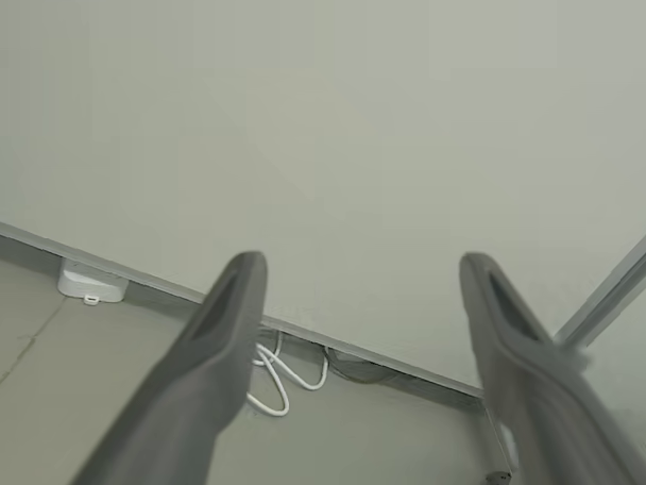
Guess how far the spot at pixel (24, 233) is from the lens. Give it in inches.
30.4 inches
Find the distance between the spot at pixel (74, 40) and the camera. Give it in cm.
63.3 centimeters
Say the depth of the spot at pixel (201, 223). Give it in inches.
29.9 inches
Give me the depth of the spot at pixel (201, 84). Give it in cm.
65.5 centimeters
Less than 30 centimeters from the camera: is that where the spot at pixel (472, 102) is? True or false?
false
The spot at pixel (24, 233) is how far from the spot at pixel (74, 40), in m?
0.292 meters
